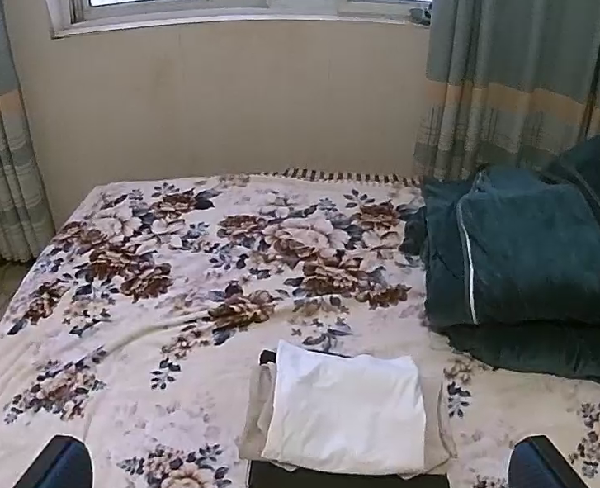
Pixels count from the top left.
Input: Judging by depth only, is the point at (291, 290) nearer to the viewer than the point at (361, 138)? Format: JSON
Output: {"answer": true}
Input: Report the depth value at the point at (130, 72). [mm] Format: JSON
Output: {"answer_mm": 1559}
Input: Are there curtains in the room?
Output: Yes, on both sides.
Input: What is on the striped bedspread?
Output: The bedspread is floral rather than striped, and it has folded clothes and a folded dark green quilt on it.
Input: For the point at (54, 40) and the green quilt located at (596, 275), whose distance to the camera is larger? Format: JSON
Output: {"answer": "point at (54, 40)"}
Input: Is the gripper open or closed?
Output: The gripper is open, with its two fingers far apart.
